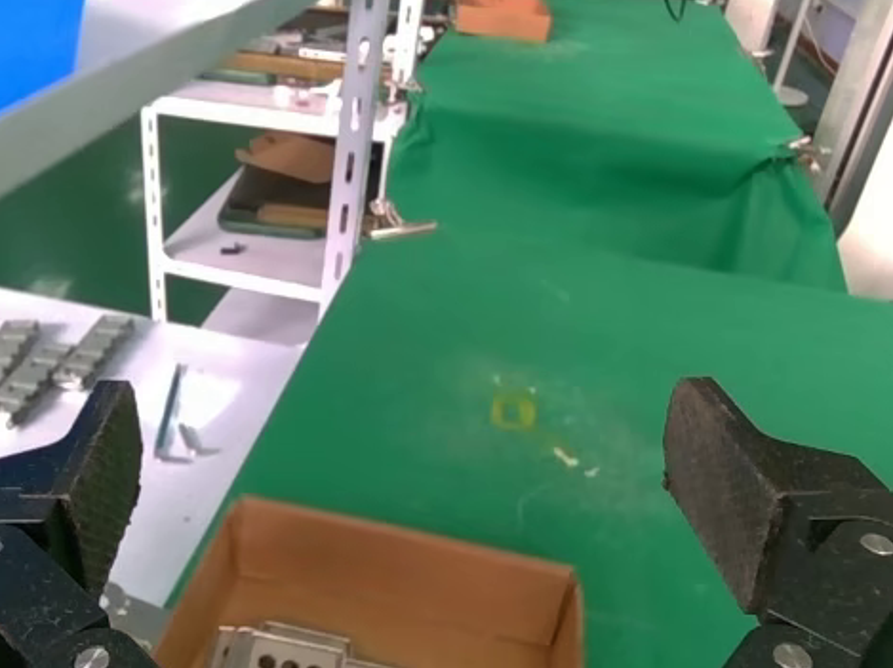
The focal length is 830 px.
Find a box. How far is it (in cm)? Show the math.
Position in the image: (494, 12)
Edge pixels: (456, 7), (550, 19)
Size in pixels = √((550 - 456)² + (19 - 7)²) = 95 px
Physical size ≈ 17.8 cm
Distance = focal length · physical size / size in pixels = 830 · 17.8 / 95 = 155.5 cm
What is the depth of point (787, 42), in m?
4.437
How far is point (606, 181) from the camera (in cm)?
126.4
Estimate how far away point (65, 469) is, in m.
0.126
